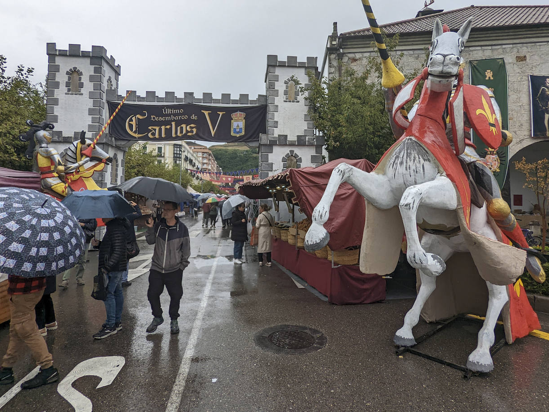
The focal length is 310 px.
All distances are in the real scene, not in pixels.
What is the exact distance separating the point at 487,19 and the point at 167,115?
54.5 feet

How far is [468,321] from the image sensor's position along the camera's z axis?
5122 millimetres

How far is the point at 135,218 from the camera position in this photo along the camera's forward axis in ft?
16.5

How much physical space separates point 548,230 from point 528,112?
7.17 m

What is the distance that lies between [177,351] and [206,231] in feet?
53.4

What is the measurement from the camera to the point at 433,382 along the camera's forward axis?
3444 mm

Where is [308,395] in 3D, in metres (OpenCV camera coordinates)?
(0.34, 1.95, 3.17)

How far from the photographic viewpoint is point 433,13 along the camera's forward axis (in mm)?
18914

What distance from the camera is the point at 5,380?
3.23 meters

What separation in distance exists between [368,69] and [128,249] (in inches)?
462

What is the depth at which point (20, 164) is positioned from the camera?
11.9m

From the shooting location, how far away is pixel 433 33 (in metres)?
3.65

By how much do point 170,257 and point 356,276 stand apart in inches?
140

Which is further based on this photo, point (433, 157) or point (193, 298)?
point (193, 298)

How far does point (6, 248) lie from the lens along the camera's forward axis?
2.54 meters

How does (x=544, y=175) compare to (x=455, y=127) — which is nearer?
(x=455, y=127)

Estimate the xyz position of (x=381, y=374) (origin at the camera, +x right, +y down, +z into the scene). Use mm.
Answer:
(1222, 1931, 3571)

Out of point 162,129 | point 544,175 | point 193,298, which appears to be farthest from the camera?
point 162,129

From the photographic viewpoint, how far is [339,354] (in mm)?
4018

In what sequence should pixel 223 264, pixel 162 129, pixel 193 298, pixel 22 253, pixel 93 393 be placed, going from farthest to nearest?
pixel 162 129 → pixel 223 264 → pixel 193 298 → pixel 93 393 → pixel 22 253

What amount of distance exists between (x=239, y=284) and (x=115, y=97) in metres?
10.4

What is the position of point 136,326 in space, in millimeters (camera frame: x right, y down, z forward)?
(-2217, 1935, 4845)
